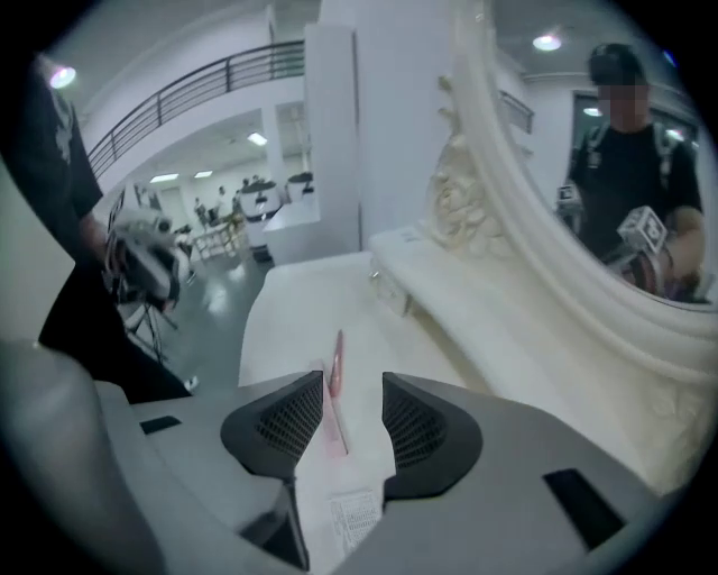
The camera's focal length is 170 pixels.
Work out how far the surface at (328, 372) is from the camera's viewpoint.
23.3 cm
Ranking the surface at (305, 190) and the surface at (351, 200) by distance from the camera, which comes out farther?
the surface at (305, 190)
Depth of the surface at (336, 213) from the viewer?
96.2 cm
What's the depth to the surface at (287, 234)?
95.8 cm
